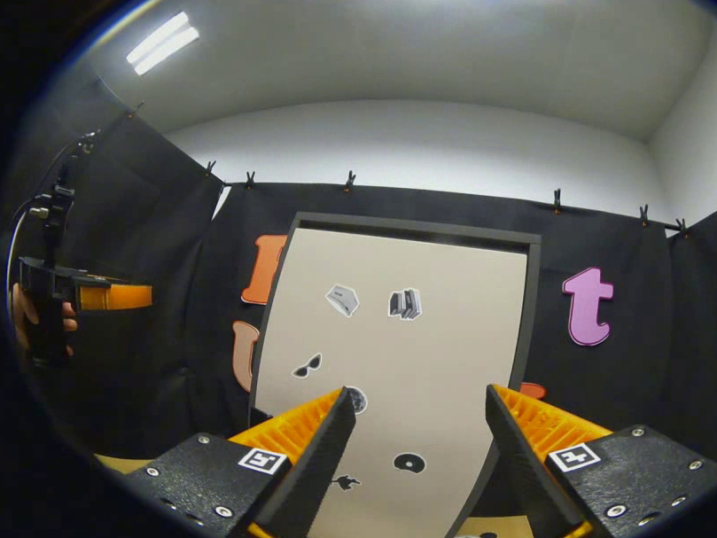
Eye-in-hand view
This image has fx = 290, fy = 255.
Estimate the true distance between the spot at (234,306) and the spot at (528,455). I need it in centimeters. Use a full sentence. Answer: The spot at (528,455) lies at a distance from the spot at (234,306) of about 108.9 centimeters.
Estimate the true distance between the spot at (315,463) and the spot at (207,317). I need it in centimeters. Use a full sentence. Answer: The spot at (207,317) lies at a distance from the spot at (315,463) of about 110.0 centimeters.
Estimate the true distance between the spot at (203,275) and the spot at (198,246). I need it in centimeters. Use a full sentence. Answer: The spot at (198,246) lies at a distance from the spot at (203,275) of about 15.6 centimeters.
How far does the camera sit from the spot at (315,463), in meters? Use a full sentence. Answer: The distance from the camera to the spot at (315,463) is 0.085 meters.
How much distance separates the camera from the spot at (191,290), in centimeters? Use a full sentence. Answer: Relative to the camera, the spot at (191,290) sits at a depth of 103.5 centimeters.
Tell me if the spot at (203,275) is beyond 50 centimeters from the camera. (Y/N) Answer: Y
